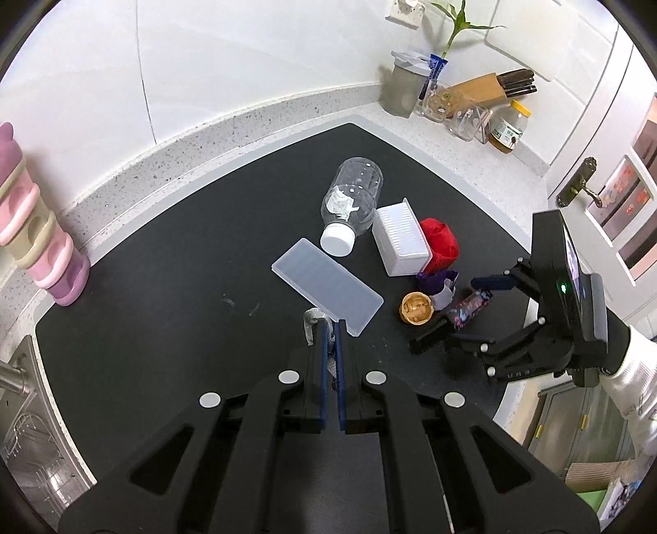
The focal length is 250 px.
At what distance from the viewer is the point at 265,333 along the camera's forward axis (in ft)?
0.703

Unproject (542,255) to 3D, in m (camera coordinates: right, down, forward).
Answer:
(0.153, -0.008, 0.131)

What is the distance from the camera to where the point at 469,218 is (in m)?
0.353

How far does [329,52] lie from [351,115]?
0.519ft

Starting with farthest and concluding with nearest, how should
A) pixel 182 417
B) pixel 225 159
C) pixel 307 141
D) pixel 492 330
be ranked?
pixel 307 141
pixel 225 159
pixel 492 330
pixel 182 417

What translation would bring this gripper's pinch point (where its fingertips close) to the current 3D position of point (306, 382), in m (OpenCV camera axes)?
(-0.007, 0.005, -0.051)

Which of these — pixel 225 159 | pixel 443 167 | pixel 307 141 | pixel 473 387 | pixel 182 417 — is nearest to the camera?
pixel 182 417

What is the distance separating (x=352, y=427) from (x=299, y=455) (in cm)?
14.6

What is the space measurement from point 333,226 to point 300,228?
5.9 cm

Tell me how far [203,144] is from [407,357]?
369mm

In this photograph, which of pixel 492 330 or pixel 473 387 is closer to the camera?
pixel 473 387

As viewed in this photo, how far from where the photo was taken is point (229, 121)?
303 mm

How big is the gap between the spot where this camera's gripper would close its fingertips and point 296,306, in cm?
10.7

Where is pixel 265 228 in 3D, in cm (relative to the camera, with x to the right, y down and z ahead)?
(-6.9, -4.3, 27.5)

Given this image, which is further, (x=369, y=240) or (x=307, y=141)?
(x=307, y=141)

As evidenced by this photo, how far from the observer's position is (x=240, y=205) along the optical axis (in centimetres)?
28.8

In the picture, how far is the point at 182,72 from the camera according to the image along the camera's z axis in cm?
19.7

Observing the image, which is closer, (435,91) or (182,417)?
(182,417)

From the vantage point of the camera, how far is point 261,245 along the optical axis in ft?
0.860

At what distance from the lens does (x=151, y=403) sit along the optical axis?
158mm

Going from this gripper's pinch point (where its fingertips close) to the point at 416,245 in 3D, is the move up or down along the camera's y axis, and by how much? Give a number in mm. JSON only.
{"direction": "up", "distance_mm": 55}

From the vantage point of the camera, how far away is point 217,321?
0.211m

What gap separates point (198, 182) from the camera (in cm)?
29.8

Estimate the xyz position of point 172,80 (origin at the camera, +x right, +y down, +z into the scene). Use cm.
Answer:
(-18.5, -22.1, 19.5)

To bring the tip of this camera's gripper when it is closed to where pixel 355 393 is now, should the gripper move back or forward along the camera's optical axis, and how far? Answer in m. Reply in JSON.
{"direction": "back", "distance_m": 0.056}

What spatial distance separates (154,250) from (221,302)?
0.109 m

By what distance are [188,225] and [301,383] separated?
0.255 metres
